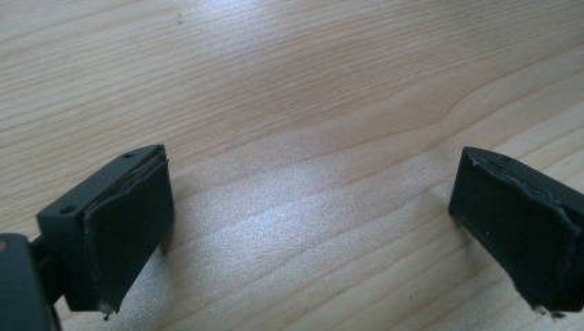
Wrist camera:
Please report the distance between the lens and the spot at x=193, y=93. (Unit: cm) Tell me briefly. That's 11.6 centimetres.
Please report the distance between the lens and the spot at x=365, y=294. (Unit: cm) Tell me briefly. That's 9.2 centimetres.
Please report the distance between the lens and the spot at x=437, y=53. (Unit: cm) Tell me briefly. That's 12.8 centimetres.
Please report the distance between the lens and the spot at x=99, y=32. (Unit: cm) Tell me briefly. That's 12.5 centimetres.
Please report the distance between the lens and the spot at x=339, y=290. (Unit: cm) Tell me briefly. That's 9.2 centimetres.
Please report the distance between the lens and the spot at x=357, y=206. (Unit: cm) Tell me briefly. That's 10.2 centimetres.
